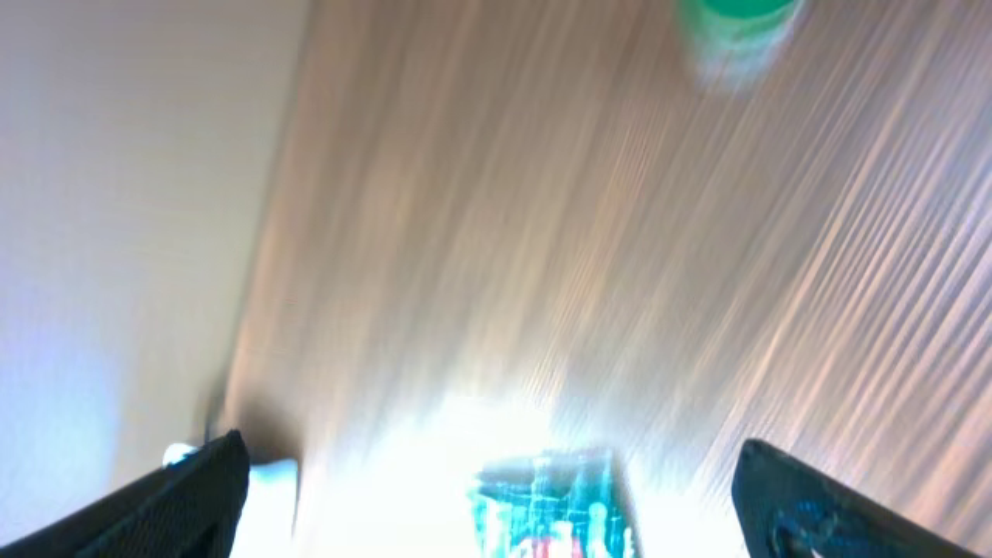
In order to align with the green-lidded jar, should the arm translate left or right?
Right for the green-lidded jar.

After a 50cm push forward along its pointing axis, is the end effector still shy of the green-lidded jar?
No

